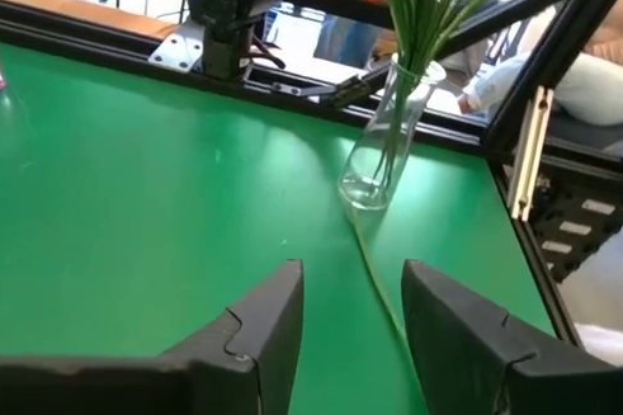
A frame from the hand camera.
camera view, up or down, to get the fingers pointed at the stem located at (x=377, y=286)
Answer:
down
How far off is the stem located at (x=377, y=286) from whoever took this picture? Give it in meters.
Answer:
0.342 meters
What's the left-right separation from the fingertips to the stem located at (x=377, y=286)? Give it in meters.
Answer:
right by 0.044 meters
